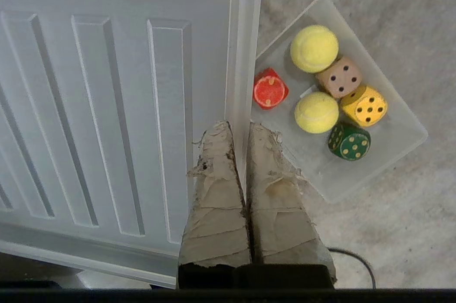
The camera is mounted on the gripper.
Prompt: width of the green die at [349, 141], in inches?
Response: 2.5

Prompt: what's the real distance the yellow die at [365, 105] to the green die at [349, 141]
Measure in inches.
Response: 2.4

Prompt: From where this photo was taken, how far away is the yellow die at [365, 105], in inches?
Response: 16.5

